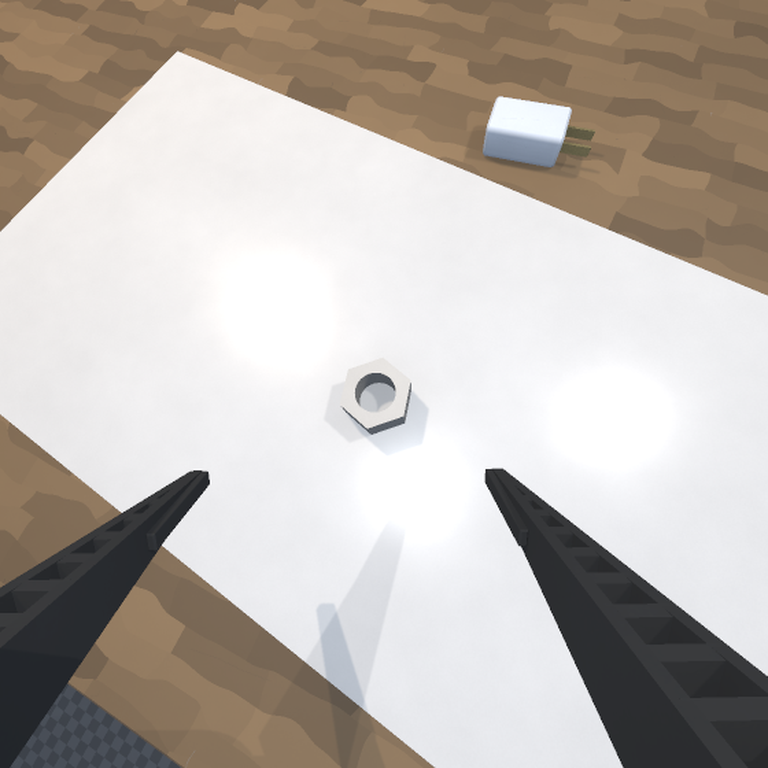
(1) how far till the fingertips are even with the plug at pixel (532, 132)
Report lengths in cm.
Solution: ~13 cm
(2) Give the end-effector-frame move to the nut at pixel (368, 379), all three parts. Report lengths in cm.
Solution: right by 1 cm, up by 2 cm, forward by 7 cm
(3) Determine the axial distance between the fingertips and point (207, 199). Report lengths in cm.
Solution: ~16 cm
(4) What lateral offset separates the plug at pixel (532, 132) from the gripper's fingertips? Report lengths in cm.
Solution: right by 10 cm
